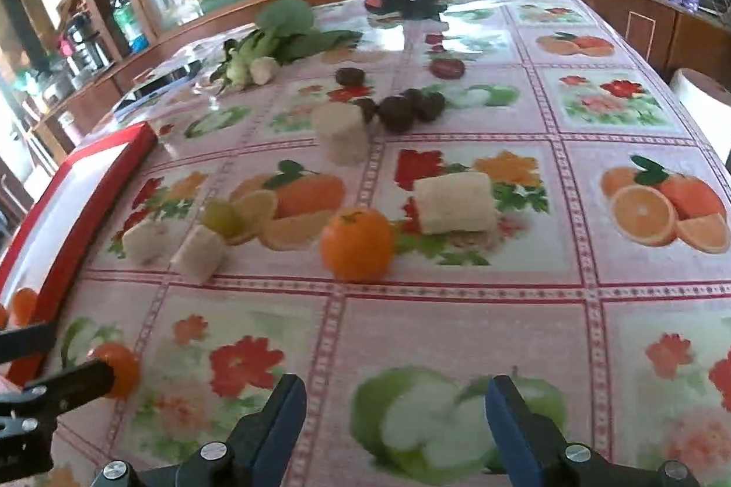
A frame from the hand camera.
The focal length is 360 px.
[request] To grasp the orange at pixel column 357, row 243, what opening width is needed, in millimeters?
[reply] About 34 millimeters.
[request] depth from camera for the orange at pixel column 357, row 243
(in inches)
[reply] About 6.2 inches.
